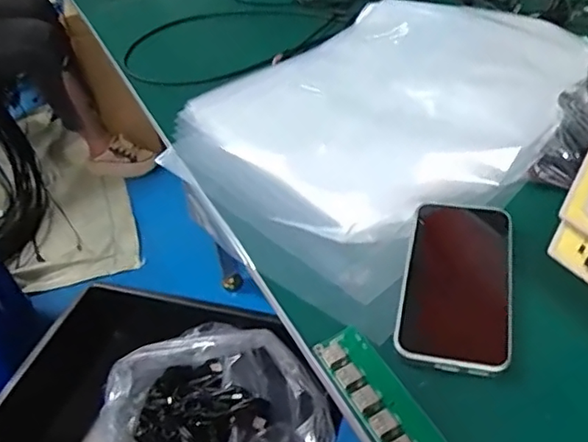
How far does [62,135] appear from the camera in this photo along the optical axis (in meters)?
2.025

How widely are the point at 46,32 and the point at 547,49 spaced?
1299mm

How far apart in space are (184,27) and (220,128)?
1.017ft

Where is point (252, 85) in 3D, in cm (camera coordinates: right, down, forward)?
(-5.1, -16.4, 68.7)

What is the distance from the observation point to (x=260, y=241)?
1.590 feet

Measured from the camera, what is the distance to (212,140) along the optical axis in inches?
24.01

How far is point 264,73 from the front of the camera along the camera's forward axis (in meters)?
0.709

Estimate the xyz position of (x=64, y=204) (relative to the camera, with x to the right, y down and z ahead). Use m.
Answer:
(-0.727, -0.052, 1.800)

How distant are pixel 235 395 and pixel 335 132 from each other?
0.988 ft

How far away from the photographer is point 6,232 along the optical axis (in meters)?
1.689

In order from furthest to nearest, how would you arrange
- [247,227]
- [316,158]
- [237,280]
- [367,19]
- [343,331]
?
[237,280] > [367,19] > [316,158] > [247,227] > [343,331]

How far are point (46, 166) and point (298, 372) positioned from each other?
1.613 m

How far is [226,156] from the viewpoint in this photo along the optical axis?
0.582m

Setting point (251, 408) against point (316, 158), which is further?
point (251, 408)

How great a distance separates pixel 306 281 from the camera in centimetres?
45.2

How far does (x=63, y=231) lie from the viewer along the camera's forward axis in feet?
5.524

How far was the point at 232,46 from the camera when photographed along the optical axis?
2.837 ft

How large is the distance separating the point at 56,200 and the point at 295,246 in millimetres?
1505

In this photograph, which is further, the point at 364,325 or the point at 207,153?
the point at 207,153

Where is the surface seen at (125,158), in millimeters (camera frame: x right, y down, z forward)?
(-559, -206, 1888)

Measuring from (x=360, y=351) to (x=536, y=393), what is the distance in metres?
0.122

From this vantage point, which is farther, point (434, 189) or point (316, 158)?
point (316, 158)

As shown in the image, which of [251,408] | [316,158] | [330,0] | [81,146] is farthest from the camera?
[81,146]
